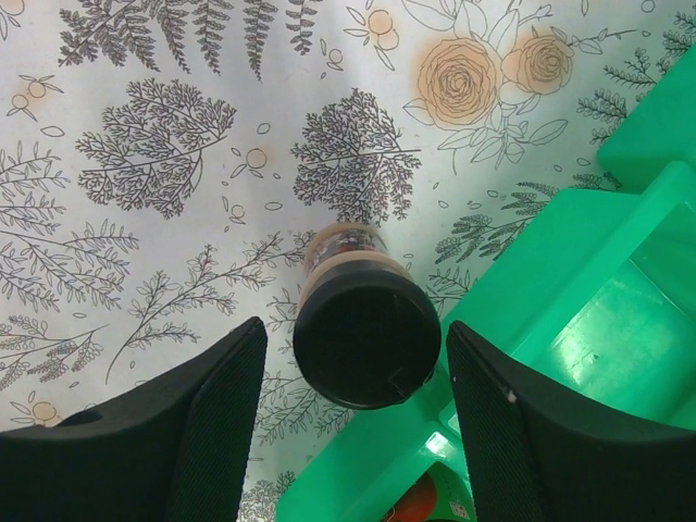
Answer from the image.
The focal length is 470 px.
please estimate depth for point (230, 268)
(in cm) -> 22.4 cm.
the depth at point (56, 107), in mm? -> 205 mm.
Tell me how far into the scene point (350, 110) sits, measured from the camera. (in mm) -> 212 mm.
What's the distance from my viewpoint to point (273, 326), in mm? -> 232 mm.
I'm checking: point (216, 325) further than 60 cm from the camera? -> No.
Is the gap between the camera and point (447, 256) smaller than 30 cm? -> Yes.
